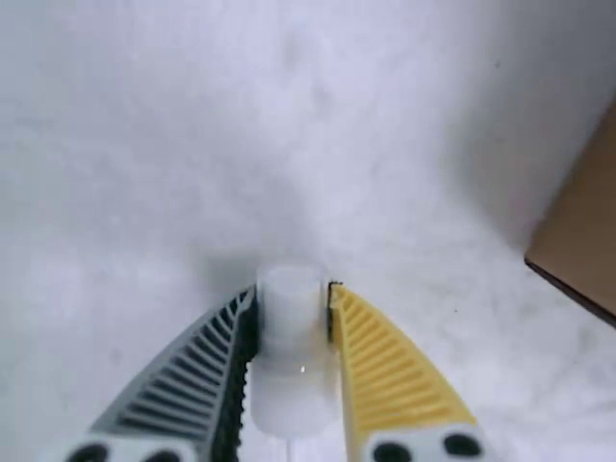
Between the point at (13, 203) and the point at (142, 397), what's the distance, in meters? 0.086
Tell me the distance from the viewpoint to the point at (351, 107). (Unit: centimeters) 12.8
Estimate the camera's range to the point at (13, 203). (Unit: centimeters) 13.4
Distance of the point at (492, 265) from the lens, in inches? 5.4
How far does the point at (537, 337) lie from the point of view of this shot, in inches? 5.6
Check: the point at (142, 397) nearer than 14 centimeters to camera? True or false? true
